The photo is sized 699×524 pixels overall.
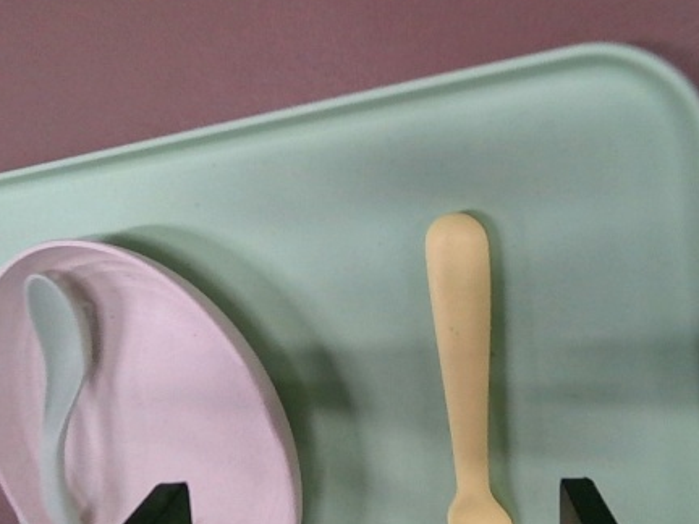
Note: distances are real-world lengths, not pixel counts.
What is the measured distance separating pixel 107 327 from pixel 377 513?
0.520ft

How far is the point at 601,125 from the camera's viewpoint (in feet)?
0.606

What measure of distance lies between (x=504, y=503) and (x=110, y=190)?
22.0 cm

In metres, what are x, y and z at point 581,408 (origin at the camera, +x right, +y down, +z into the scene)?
(0.080, 0.050, 0.208)

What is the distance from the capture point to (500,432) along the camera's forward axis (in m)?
0.226

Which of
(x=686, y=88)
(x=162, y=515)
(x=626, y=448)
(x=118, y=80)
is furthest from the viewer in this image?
(x=118, y=80)

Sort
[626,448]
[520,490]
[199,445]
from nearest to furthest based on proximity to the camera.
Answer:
[626,448] → [520,490] → [199,445]

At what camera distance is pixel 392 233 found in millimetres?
231

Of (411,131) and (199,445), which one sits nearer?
(411,131)

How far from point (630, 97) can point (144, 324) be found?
0.761ft

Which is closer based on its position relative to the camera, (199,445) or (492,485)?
(492,485)

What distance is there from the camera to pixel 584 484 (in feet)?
0.448

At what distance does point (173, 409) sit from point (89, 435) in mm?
70

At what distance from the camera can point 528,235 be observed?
20.4 centimetres

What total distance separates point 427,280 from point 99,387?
0.195m

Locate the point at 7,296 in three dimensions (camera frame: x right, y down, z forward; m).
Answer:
(-0.164, 0.017, 0.320)

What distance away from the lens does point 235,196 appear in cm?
26.4

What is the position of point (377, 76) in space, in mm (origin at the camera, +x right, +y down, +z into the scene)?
(10, -65, 220)

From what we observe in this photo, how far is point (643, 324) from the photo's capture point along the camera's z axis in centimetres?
19.1

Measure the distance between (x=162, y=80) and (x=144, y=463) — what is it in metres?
0.189

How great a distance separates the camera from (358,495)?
0.875 ft

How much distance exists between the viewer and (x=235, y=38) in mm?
247

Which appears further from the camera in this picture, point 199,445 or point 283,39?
point 199,445
